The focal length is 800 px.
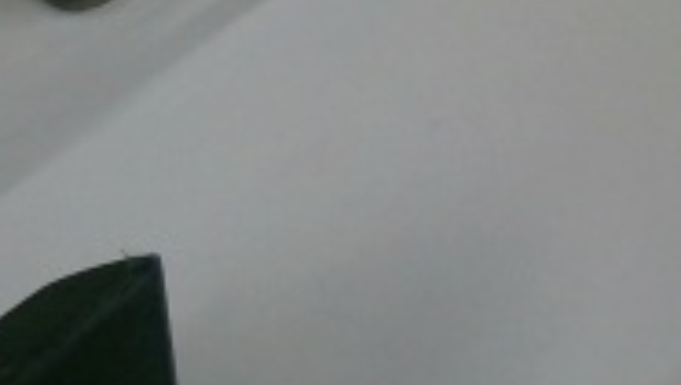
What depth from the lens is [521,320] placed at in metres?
0.149

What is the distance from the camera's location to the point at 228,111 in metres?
0.192

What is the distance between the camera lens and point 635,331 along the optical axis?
145 millimetres

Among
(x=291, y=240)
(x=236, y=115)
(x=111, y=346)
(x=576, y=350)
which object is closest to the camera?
(x=111, y=346)

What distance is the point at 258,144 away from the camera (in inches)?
7.27

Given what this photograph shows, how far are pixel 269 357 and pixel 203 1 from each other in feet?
0.360

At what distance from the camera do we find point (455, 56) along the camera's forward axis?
0.662 feet

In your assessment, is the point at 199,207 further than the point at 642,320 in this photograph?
Yes

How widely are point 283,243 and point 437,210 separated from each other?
0.033m

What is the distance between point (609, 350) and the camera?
14.3 centimetres

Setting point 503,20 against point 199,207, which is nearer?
point 199,207

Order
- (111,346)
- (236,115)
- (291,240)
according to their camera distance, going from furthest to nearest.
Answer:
(236,115) → (291,240) → (111,346)

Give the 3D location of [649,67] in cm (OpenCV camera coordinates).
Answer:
(8.0, -3.3, 19.6)

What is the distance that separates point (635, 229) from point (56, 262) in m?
0.117

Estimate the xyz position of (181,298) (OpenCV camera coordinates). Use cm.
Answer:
(-2.9, 2.0, 15.8)

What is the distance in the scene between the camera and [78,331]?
7.7cm

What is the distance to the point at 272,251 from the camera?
16.4cm

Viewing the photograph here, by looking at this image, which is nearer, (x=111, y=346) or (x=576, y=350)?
(x=111, y=346)

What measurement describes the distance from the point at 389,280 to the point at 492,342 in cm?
2.4

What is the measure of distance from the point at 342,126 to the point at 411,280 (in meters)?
0.046

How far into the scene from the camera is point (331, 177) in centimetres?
17.7

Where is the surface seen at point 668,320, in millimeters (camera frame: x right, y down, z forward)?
(64, 25, 146)
